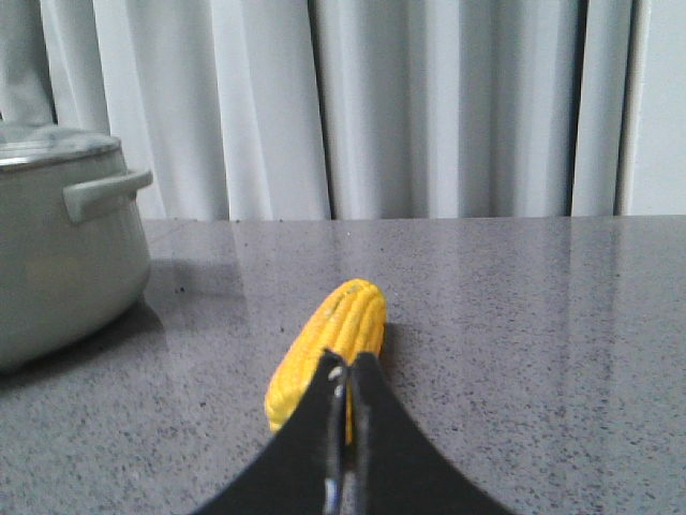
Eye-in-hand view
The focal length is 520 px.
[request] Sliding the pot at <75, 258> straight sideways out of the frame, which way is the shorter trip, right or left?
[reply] left
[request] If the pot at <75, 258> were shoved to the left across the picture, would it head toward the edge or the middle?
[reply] the edge
